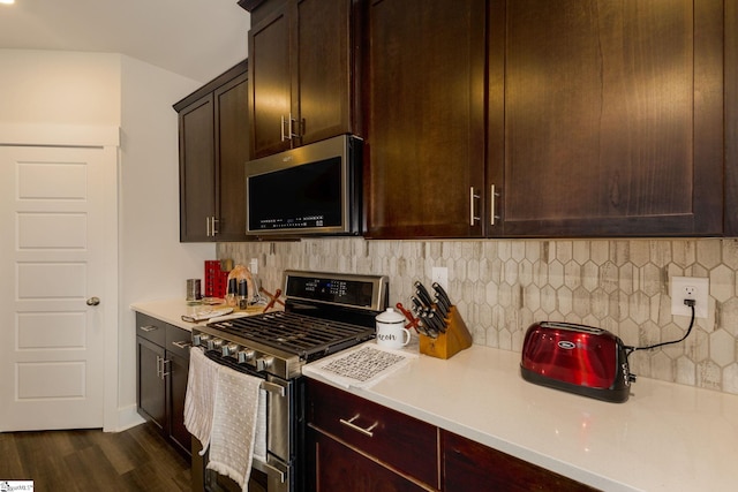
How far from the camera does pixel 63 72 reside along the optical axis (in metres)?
2.49

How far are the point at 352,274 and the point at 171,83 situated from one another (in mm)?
2182

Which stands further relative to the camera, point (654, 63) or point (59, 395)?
point (59, 395)

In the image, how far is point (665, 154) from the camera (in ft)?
2.79

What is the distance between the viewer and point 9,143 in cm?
240

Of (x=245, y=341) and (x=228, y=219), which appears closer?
(x=245, y=341)

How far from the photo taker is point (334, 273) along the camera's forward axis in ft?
6.43

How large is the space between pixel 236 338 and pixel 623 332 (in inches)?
57.3

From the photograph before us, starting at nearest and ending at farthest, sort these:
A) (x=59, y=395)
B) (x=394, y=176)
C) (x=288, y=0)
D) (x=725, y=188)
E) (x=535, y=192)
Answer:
(x=725, y=188), (x=535, y=192), (x=394, y=176), (x=288, y=0), (x=59, y=395)

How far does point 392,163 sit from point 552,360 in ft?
2.80

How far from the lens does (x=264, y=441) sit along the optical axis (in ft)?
4.49

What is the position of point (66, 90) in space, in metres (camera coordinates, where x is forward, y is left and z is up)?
(2.49, 2.07, 1.06)

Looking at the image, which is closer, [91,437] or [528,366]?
[528,366]

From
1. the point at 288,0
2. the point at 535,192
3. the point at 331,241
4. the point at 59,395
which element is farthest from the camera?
the point at 59,395

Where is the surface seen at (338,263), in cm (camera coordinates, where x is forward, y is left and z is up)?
(207, 17, -10)

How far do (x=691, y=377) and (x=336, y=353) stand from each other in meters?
1.17

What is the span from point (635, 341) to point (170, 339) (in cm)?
227

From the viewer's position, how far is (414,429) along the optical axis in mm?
1024

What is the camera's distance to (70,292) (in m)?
2.49

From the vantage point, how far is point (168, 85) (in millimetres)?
2777

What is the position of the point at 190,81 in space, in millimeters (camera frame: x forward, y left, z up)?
(2906, 1419, 1313)

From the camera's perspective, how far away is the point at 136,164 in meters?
2.62

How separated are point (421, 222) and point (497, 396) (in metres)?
0.60
